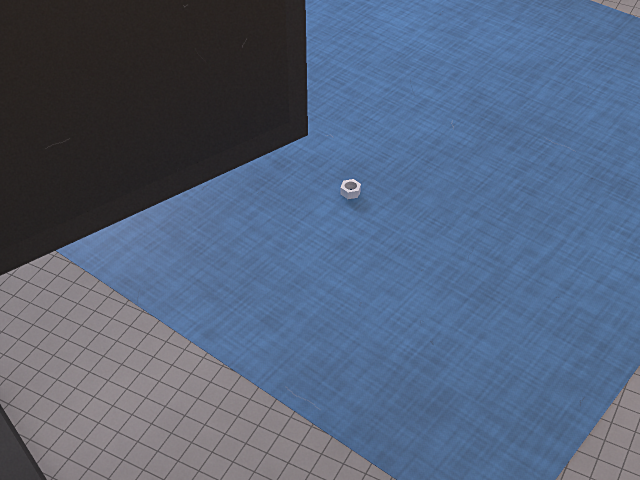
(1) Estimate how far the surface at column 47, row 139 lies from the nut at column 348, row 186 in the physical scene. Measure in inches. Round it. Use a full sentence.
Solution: The estimated distance from the surface at column 47, row 139 to the nut at column 348, row 186 is 9 inches.
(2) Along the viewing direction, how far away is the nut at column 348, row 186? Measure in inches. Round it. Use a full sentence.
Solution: Seen from the camera, the nut at column 348, row 186 lies at a depth of 20 inches.
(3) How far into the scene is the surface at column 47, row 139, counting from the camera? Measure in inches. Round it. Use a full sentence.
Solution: In this image, the depth of the surface at column 47, row 139 is roughly 13 inches.
